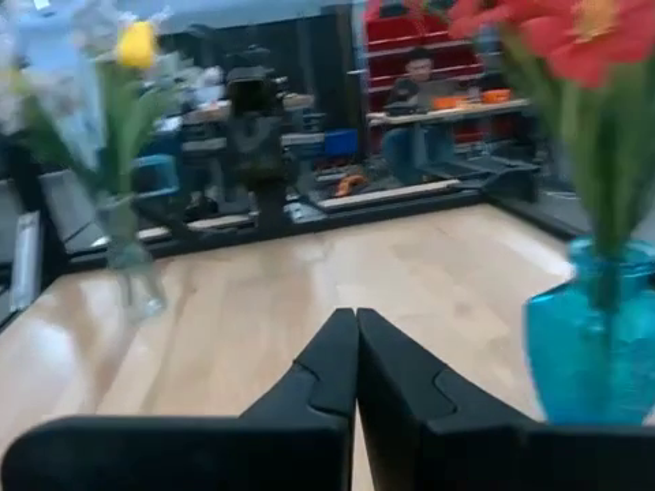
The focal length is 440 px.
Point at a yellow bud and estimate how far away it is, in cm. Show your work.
Location: (137, 45)
Opposite edges: (118, 45), (156, 45)
Apparent size = 156 − 118 = 38 px
Physical size ≈ 3.6 cm
Distance from the camera = focal length × physical size ÷ apparent size = 440 × 3.6 ÷ 38 = 41.7 cm
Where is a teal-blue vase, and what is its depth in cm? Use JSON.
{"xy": [606, 340], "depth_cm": 23.8}
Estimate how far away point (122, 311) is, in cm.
55.4
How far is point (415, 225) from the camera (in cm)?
69.7
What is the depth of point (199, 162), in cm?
54.8
